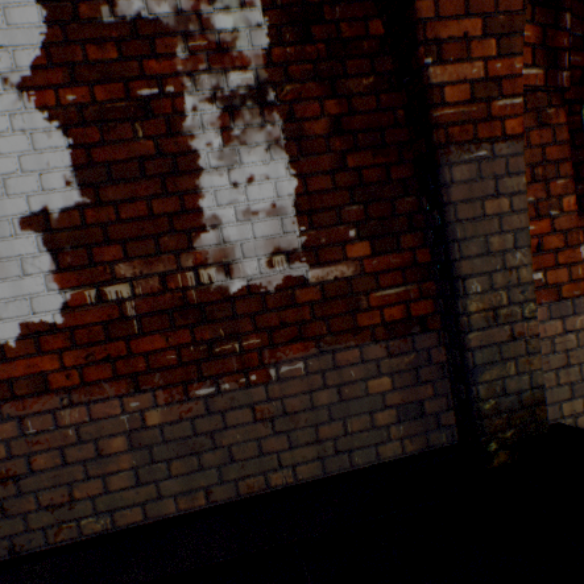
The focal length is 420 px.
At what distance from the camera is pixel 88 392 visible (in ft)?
6.22

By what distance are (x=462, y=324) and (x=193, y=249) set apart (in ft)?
4.64

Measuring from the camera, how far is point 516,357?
2.33 metres

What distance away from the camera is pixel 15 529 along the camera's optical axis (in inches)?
69.8

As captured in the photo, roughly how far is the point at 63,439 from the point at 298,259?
1460 millimetres

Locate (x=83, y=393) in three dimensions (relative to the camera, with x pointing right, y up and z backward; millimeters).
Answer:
(-1001, -487, -1888)

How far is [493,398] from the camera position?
90.3 inches

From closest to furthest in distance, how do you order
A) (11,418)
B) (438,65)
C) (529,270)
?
(11,418) → (438,65) → (529,270)

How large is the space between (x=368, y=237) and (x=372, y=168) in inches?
14.3

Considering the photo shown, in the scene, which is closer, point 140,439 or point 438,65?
point 140,439

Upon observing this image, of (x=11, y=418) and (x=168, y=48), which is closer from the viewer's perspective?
(x=11, y=418)

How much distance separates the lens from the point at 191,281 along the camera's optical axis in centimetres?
206

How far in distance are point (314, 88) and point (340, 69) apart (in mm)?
178

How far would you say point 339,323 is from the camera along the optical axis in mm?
2267

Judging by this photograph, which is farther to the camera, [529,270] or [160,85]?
[529,270]

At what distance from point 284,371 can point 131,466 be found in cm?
90

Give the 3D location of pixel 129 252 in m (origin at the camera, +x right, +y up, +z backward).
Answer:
(-0.78, 0.19, -1.98)

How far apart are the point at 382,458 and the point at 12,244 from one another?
7.10 feet

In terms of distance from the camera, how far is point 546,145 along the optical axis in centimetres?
252

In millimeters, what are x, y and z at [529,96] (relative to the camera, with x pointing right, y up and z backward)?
(1231, 1014, -2499)

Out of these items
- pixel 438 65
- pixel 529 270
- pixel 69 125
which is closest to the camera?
pixel 69 125

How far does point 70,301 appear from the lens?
6.21 ft

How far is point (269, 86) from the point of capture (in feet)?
7.23
